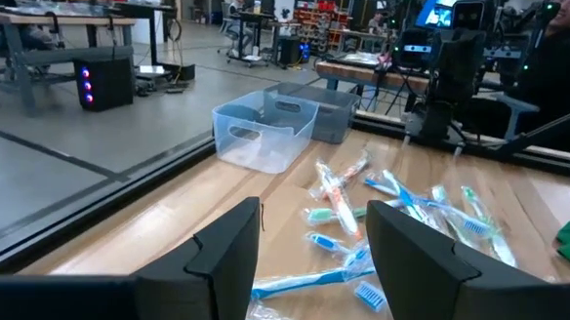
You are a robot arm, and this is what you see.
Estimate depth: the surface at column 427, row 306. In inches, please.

Approx. 2.7 inches.

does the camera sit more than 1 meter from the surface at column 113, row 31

Yep.

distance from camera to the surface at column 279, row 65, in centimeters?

Approx. 528.0 centimeters.

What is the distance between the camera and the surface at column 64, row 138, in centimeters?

Approx. 255.9 centimeters.

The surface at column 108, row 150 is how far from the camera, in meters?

Approx. 2.424 meters.

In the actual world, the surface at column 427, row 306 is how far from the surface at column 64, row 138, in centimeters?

Approx. 309.1 centimeters.

